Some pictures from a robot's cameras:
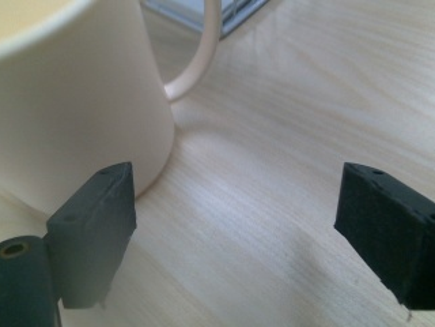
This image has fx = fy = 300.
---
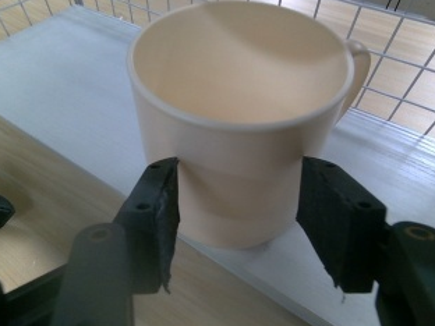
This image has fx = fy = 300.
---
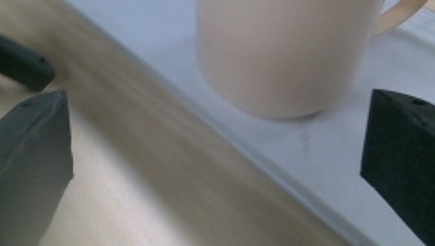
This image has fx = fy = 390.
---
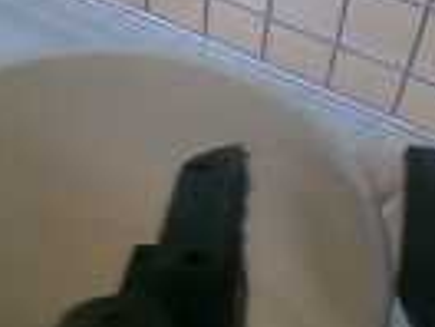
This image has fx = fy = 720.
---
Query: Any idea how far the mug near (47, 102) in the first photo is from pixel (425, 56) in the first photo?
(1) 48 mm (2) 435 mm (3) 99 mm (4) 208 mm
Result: 4
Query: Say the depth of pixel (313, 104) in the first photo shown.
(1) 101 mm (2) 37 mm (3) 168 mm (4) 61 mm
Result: 3
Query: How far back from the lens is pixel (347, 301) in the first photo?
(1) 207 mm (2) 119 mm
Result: 2
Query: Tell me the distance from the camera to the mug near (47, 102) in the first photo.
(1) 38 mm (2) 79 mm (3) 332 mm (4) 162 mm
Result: 2
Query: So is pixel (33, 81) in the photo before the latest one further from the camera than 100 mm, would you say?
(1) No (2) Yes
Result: 2
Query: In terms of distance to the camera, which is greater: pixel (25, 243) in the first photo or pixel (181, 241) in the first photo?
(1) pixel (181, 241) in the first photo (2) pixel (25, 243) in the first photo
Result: 1
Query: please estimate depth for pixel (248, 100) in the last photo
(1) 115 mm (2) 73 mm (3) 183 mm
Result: 1
